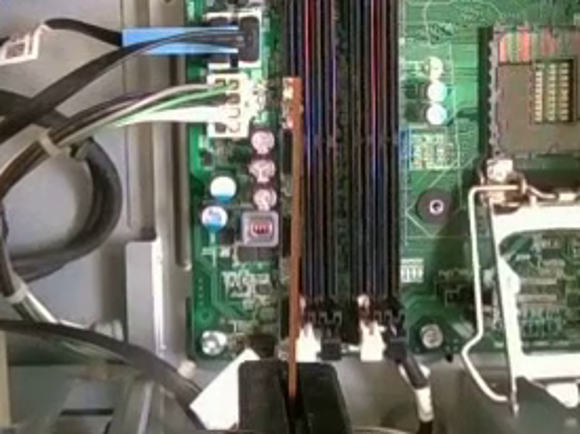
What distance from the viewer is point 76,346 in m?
0.243

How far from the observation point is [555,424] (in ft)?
0.837

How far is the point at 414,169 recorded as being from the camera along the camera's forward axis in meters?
0.274

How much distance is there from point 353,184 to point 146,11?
87 millimetres

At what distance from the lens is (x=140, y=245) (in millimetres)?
275

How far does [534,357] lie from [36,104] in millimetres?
168

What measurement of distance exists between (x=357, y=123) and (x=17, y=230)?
118 mm

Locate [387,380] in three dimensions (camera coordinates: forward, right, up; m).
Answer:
(0.291, 0.032, -0.054)

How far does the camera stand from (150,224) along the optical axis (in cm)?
27.8

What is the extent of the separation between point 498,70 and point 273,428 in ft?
0.560

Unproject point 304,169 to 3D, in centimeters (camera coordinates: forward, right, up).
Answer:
(26.3, 0.4, 1.5)

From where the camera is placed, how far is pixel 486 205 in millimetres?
272

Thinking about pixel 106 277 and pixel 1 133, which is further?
pixel 106 277

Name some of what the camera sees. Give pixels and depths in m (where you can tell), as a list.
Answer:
- bare socket (555, 83): 0.273 m
- ram (298, 232)

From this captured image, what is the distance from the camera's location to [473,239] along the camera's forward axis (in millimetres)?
271

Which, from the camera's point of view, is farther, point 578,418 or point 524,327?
point 524,327

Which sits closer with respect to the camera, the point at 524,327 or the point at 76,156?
the point at 76,156

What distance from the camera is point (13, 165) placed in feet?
0.679
